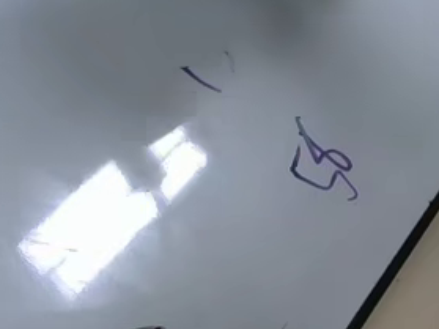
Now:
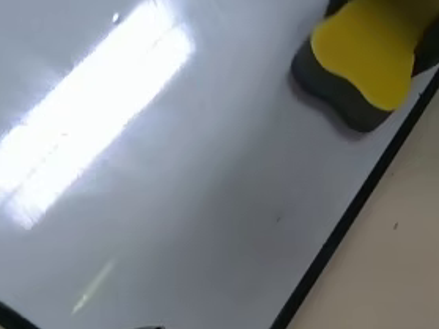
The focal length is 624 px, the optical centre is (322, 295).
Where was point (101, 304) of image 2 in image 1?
out of view
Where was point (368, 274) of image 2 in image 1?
out of view
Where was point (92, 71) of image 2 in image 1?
[102, 187]
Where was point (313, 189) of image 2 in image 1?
[317, 297]
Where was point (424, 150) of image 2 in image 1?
[430, 255]
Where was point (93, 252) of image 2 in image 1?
out of view
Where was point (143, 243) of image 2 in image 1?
out of view
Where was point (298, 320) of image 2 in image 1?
out of view
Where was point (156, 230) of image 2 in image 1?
out of view
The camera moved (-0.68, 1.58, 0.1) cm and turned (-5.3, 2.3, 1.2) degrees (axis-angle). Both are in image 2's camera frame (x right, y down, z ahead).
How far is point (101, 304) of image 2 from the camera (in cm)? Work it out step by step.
Match in image 1: out of view, so can't triangulate
Depth ≈ 15.8 cm
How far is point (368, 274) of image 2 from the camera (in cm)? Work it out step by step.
Match in image 1: out of view, so can't triangulate
Depth ≈ 19.7 cm
